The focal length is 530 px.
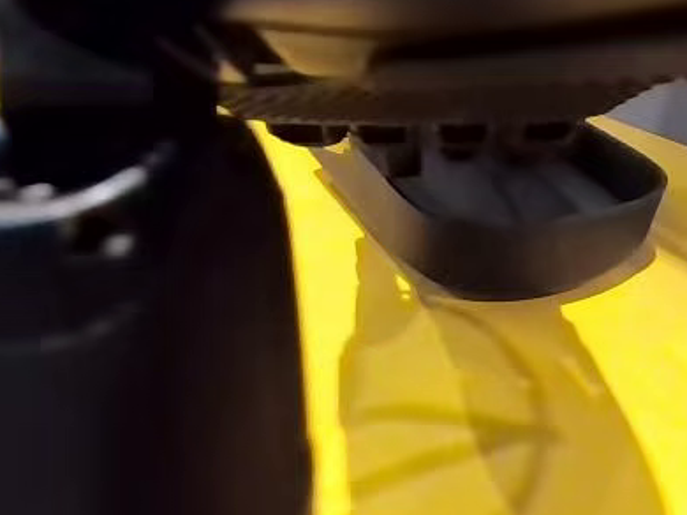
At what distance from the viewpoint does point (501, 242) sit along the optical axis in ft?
0.592

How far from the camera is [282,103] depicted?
0.067 meters

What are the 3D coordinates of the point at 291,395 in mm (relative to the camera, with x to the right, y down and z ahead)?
(-6, 18, 69)

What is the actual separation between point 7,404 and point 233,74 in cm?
3.9

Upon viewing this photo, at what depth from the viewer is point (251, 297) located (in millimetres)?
60

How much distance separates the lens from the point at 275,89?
6.4 centimetres

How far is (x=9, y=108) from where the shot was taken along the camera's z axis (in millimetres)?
63

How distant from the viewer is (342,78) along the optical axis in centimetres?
6.1

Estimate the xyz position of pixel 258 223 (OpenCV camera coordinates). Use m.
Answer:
(-0.010, -0.004, 0.063)

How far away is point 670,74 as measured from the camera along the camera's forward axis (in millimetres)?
57

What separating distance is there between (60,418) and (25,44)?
39 millimetres

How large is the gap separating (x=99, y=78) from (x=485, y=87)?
0.139 ft

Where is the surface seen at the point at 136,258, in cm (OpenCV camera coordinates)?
(-1.9, 0.0, 5.0)

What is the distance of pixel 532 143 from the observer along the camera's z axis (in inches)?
4.78

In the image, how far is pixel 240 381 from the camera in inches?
2.33

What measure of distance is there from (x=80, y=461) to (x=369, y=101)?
0.048m

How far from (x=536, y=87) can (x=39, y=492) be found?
2.53 inches
